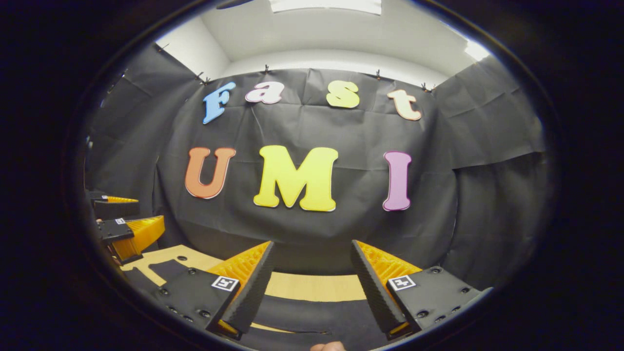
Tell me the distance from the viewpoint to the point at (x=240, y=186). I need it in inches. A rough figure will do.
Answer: Roughly 27 inches.
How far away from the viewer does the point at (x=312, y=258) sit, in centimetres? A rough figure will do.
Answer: Roughly 61 centimetres.
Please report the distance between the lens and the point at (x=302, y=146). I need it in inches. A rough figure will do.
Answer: Roughly 30 inches.
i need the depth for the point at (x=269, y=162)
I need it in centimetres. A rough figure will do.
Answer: Roughly 71 centimetres.
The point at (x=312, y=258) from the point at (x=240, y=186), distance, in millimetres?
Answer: Roughly 491 millimetres.
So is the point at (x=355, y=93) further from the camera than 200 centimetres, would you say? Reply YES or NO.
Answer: NO.
